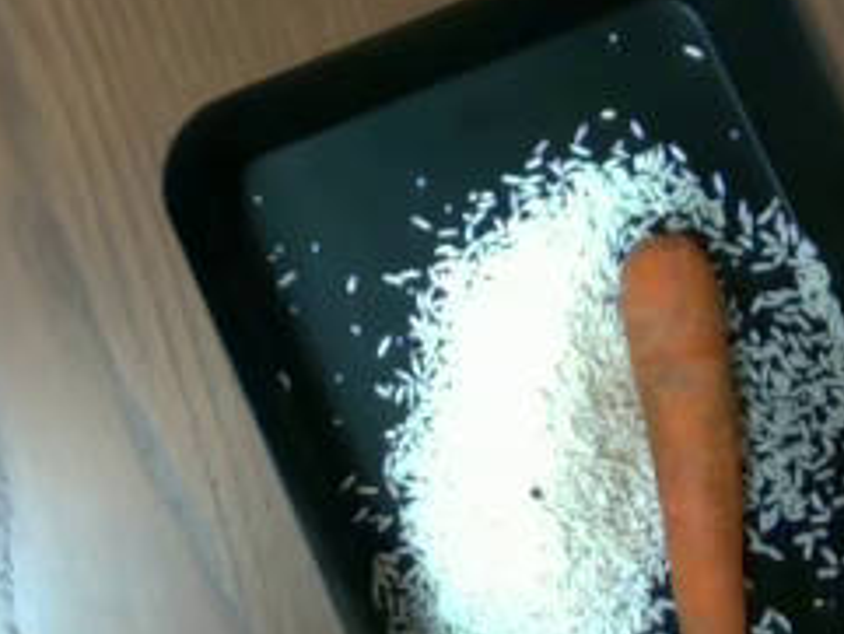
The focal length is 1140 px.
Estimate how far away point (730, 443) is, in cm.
32.8
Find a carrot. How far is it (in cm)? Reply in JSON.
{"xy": [670, 288], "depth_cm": 32.6}
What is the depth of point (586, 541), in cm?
33.9
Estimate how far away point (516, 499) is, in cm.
34.0
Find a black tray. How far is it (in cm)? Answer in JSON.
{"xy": [390, 127], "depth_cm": 35.4}
